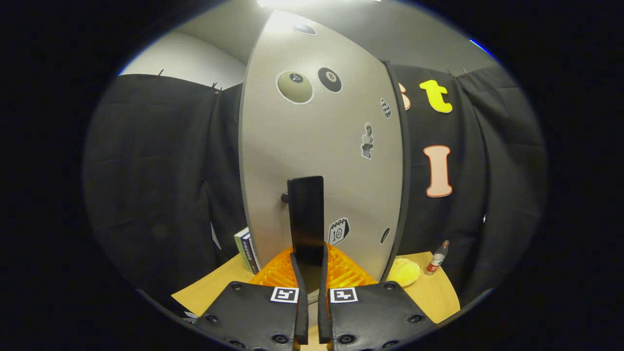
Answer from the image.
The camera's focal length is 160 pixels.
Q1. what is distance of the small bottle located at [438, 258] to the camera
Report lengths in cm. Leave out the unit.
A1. 41.5

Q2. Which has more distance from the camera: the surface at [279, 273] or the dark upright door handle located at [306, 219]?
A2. dark upright door handle located at [306, 219]

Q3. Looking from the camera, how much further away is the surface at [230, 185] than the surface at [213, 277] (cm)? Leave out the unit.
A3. 31.5

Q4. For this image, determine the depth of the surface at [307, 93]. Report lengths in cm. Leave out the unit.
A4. 14.1

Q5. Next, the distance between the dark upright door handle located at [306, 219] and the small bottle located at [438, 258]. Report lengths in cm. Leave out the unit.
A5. 64.6

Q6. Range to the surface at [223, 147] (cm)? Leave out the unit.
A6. 84.4

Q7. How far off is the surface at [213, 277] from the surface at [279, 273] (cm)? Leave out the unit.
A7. 80.8

